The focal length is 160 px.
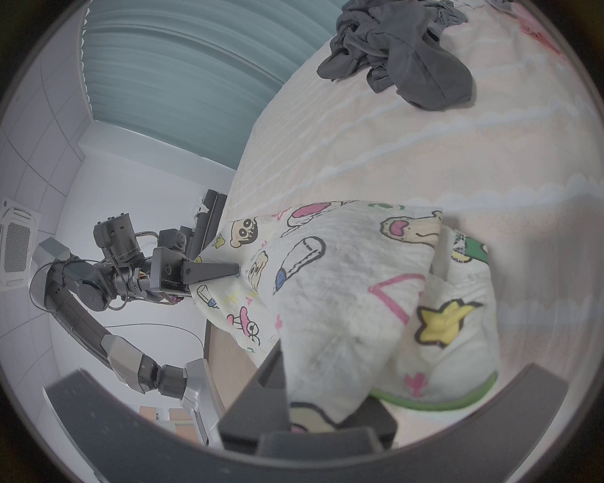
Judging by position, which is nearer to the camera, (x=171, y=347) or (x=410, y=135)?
(x=410, y=135)

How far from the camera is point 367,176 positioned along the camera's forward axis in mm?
169

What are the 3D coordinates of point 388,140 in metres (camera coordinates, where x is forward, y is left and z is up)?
(0.155, -0.099, 0.116)

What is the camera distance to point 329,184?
8.56 inches

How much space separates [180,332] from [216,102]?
3.08m

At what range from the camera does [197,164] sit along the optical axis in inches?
80.73

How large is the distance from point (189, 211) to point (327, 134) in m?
2.53

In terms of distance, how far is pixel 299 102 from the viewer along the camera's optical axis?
454mm

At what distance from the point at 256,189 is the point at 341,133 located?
34.4 centimetres

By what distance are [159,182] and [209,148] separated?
0.87 m

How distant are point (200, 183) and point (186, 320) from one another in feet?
6.94

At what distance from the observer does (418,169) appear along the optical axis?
0.12 metres

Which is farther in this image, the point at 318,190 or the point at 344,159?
the point at 318,190

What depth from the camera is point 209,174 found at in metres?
2.19

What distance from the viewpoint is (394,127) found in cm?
15.0

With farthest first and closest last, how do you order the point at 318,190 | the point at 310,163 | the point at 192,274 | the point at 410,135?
the point at 310,163, the point at 318,190, the point at 192,274, the point at 410,135

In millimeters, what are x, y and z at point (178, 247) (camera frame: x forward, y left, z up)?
(200, 178, -9)

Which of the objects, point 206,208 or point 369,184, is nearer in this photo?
point 369,184

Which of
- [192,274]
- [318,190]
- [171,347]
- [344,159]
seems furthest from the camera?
[171,347]

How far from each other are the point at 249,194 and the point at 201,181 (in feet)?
7.20

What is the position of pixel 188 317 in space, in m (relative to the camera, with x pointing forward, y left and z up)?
(2.060, 1.748, -1.168)

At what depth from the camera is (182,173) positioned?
1.95 meters

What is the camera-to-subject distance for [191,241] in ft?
6.61
